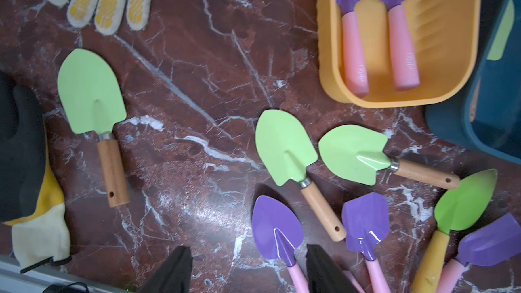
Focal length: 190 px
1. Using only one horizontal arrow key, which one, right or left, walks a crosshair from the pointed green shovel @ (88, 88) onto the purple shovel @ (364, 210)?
Right.
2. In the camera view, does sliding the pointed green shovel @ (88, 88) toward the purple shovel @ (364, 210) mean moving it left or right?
Right.
